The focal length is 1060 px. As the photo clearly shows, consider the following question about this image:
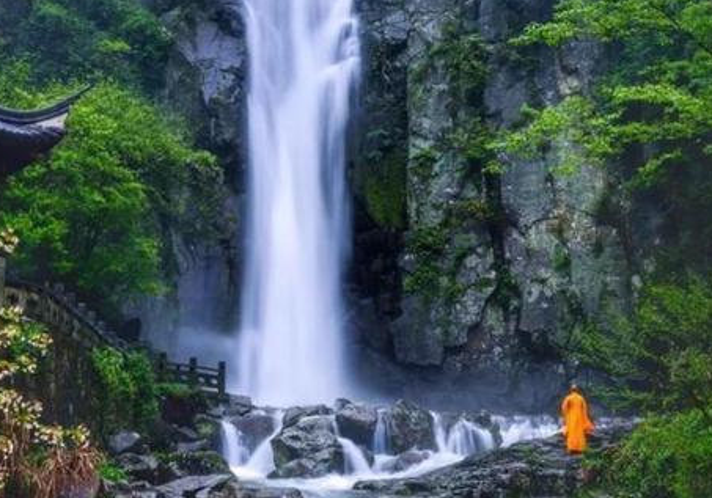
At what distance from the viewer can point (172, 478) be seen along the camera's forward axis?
1872 cm

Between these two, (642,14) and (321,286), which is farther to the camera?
(321,286)

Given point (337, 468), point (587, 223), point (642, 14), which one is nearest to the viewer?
point (642, 14)

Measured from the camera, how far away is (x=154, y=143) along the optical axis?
27.6 metres

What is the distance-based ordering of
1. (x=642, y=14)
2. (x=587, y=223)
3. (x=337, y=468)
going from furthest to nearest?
(x=587, y=223)
(x=337, y=468)
(x=642, y=14)

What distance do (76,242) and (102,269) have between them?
1072 millimetres

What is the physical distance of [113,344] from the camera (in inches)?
852

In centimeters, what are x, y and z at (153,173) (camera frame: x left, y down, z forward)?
(557, -207, 2885)

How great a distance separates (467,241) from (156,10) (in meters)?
14.9

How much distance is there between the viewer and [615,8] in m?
14.9

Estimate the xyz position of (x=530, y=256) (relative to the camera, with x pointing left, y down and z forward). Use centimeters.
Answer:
(-527, 24, 3229)

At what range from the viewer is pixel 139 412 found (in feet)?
70.5

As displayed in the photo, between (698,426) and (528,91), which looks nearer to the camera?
(698,426)

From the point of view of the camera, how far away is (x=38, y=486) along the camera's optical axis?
540 inches

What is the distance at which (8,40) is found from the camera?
34163mm

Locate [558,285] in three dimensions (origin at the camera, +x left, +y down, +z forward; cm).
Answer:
(-602, 107, 3178)

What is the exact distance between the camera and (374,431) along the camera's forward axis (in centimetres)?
2545

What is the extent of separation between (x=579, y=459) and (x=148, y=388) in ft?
28.9

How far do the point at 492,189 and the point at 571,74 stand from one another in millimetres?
4489

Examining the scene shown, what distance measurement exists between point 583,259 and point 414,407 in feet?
26.4

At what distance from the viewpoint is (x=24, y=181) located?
79.6 feet

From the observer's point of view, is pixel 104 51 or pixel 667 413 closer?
pixel 667 413

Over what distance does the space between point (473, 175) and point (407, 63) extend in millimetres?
5175
